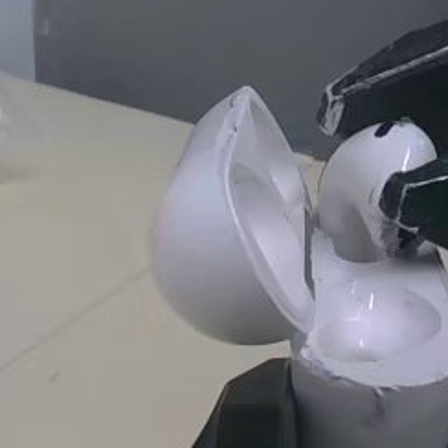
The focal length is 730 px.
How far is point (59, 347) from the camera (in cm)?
34.4
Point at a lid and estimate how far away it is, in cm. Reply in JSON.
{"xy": [235, 213], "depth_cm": 7.6}
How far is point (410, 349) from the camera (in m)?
0.08
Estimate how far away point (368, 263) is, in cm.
8.9
